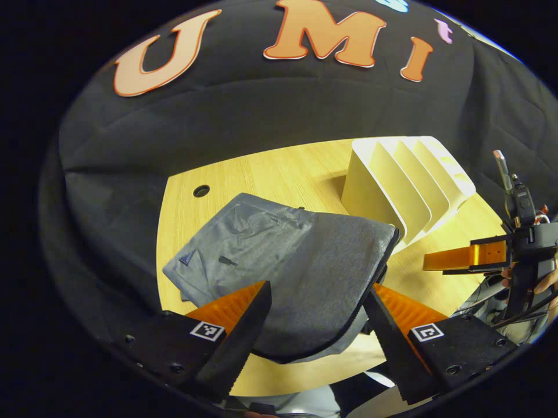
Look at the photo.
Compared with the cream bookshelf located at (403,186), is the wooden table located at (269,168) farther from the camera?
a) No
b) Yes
b
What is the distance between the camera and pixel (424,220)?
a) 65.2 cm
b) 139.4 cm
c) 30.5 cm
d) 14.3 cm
c
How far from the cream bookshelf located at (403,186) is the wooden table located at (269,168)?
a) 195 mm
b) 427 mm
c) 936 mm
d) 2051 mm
b
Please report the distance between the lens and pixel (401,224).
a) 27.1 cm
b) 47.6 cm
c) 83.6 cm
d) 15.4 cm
a
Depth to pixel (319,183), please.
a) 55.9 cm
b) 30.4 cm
a
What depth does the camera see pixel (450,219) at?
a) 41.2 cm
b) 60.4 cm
a
